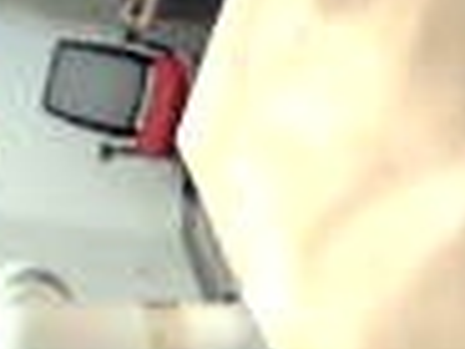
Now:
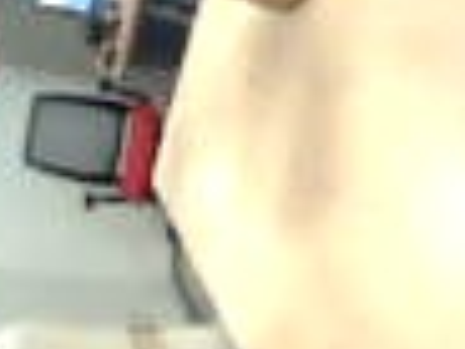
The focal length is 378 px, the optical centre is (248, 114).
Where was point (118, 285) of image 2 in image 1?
[127, 238]
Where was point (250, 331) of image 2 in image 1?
[278, 318]
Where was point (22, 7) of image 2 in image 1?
out of view
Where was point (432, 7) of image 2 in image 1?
out of view
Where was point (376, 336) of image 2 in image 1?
out of view
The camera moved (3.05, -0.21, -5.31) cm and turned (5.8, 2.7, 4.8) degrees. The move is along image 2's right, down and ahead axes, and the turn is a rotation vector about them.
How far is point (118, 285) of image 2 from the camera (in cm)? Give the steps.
Match in image 1: (127, 238)
Lens distortion: too large to triangulate
Depth by eye ~ 201.2 cm
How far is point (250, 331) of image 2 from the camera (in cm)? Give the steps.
Match in image 1: (278, 318)
Lens distortion: too large to triangulate
Depth by eye ~ 38.7 cm
